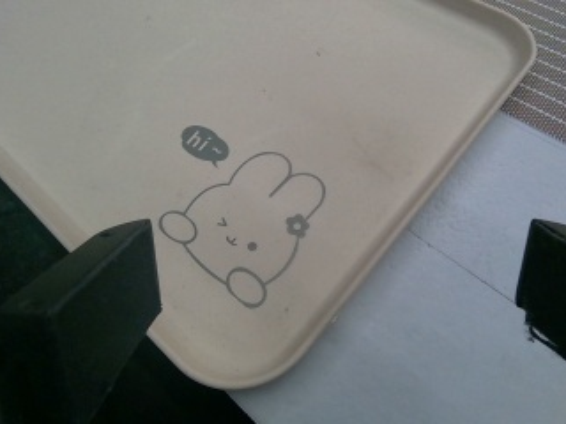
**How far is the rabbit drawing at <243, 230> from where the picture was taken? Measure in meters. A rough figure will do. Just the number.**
0.19

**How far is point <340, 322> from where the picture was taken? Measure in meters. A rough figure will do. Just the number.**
0.17

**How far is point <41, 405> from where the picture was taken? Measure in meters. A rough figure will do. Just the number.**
0.06

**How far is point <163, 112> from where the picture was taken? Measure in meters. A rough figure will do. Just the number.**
0.23

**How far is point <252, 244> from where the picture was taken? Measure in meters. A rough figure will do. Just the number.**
0.19

